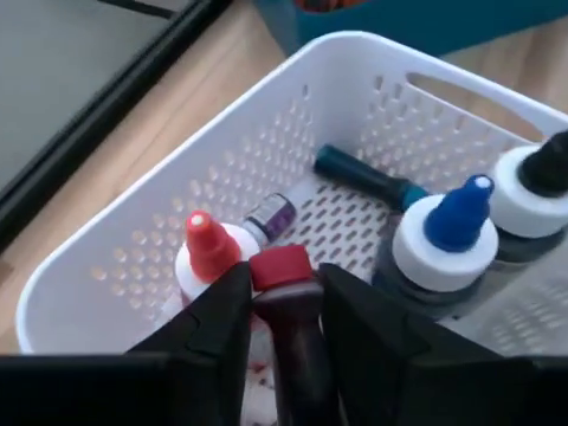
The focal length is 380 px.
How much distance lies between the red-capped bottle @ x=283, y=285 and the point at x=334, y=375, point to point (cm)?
2.3 cm
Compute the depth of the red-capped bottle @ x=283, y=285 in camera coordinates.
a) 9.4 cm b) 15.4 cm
a)
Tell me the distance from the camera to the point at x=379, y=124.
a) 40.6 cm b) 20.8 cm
b)
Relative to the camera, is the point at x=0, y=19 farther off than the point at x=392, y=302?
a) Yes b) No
a)
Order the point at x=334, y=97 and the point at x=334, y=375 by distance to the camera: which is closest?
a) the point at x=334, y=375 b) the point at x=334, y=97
a)
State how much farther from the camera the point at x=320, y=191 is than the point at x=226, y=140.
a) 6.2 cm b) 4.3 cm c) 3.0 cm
a)
